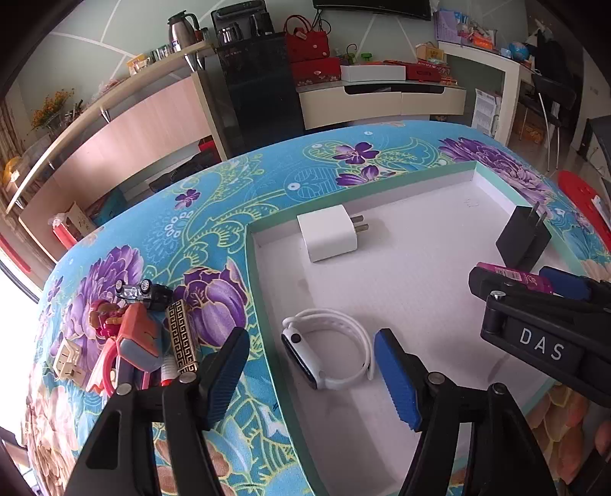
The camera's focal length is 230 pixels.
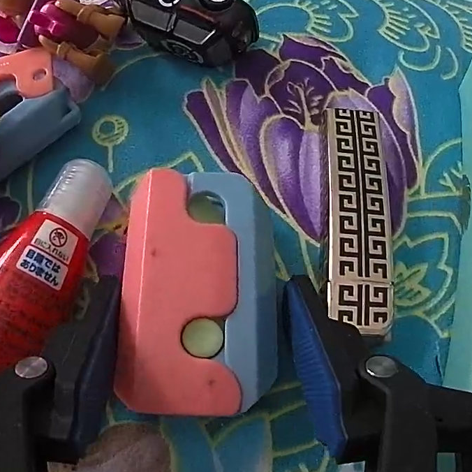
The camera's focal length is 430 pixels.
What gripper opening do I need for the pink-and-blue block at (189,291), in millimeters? Around 43 millimetres across.
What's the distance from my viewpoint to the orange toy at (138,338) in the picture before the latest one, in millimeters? The orange toy at (138,338) in the picture before the latest one sits about 128 millimetres away.
